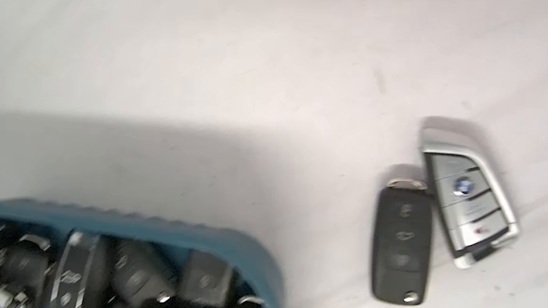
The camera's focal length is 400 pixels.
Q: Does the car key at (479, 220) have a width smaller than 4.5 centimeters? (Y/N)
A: Y
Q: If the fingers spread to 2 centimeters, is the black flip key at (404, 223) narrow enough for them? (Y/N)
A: N
